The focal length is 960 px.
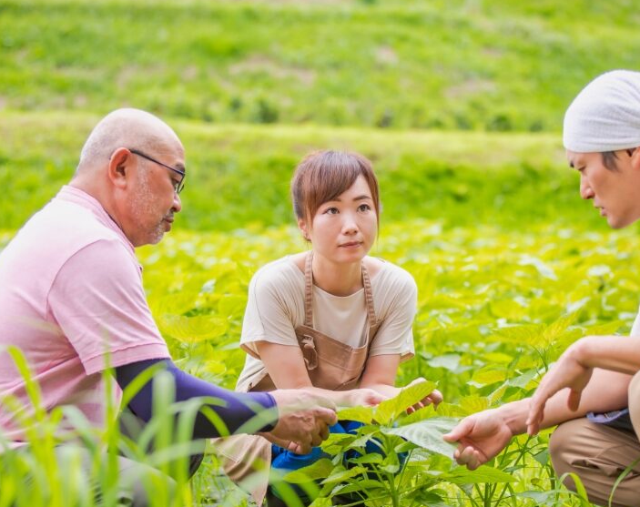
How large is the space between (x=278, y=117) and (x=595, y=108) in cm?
1319

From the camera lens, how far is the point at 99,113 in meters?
14.7

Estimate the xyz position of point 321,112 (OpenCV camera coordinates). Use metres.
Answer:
(0.03, -2.21, 15.15)

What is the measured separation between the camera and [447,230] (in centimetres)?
886

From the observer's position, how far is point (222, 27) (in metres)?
18.1

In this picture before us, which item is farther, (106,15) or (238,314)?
(106,15)

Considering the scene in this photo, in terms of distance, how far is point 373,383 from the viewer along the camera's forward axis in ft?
7.68

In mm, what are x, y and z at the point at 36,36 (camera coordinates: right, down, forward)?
(-5060, -3870, 17375)

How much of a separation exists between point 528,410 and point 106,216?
0.98 metres

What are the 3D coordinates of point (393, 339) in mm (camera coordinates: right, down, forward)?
(182, 211, 2373)

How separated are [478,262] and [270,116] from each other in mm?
10298

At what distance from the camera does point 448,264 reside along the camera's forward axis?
180 inches

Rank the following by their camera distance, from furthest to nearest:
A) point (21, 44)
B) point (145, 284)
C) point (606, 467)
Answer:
point (21, 44)
point (145, 284)
point (606, 467)

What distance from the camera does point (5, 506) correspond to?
1181 mm

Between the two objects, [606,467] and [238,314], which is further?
[238,314]

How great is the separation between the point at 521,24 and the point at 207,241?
14.3m

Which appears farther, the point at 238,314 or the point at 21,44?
the point at 21,44

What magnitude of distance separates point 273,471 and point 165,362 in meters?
0.47

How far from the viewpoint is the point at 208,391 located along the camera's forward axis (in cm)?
184

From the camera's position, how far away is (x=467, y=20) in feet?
64.3

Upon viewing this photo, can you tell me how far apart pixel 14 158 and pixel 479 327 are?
952 cm

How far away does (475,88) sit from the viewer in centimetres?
1699

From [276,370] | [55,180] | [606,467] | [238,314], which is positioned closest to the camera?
[606,467]
